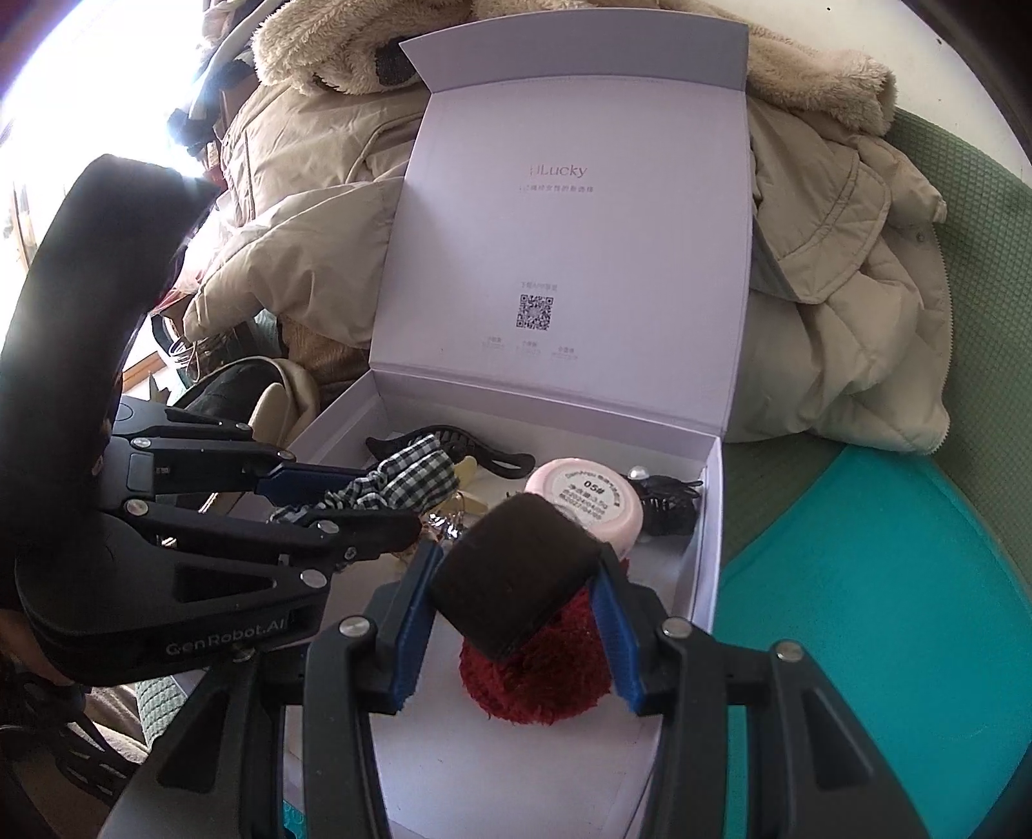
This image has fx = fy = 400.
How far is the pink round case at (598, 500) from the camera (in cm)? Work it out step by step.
Real span ≈ 4.8 cm
Edges: (545, 463), (640, 530)
Span in pixels = √((640 - 545)² + (530 - 463)²) = 116 px
Distance = focal length · real span / span in pixels = 400 · 4.8 / 116 = 16.6 cm
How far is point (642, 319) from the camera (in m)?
0.189
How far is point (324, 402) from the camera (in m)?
0.310
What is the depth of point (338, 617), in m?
0.183
